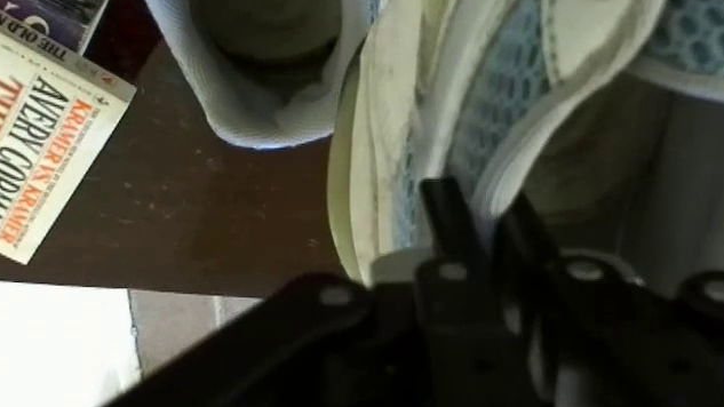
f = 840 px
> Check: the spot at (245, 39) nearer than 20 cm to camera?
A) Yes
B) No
B
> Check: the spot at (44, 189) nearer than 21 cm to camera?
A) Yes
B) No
B
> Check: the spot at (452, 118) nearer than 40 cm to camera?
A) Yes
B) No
A
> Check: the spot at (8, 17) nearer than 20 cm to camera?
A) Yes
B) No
B
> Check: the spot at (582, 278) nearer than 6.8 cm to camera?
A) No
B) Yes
A
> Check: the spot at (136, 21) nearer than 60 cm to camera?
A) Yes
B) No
A
